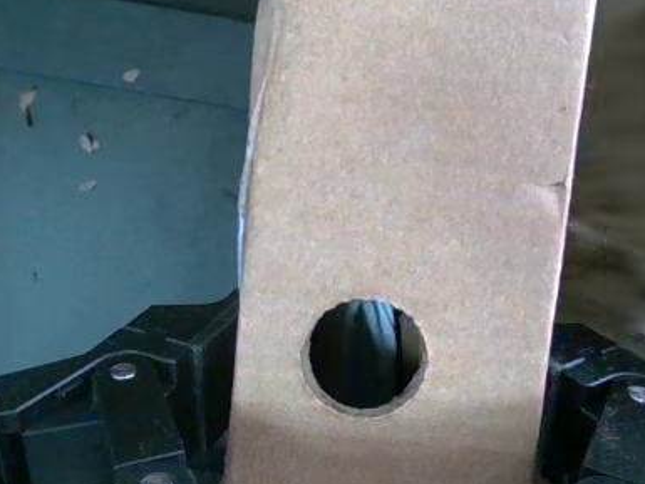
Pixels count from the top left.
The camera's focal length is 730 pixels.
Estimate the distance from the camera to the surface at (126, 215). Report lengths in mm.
about 349 millimetres
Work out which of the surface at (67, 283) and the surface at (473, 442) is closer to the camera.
the surface at (473, 442)
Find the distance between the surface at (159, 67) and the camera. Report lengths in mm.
about 326 millimetres
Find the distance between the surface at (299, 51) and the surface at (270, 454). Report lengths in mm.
about 66 millimetres
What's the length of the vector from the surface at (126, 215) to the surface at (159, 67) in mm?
about 72 millimetres
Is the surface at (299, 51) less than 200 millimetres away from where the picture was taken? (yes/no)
yes
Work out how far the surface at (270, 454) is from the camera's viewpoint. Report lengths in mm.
about 120 millimetres
